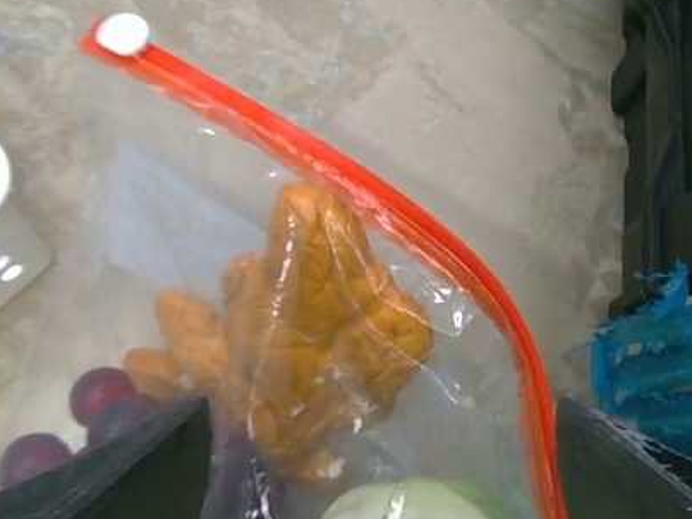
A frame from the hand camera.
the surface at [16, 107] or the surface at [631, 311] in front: The surface at [631, 311].
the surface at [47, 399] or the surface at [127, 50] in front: The surface at [127, 50].
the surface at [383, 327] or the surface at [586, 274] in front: The surface at [383, 327].
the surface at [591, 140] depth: 36.2 centimeters.
